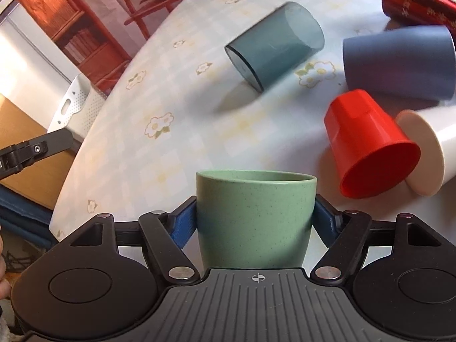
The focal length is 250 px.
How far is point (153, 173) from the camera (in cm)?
27.7
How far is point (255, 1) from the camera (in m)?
0.416
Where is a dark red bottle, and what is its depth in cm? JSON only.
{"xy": [450, 25], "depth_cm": 20.5}
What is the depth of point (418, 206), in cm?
17.3
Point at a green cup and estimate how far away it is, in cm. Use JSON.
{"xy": [255, 218], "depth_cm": 9.7}
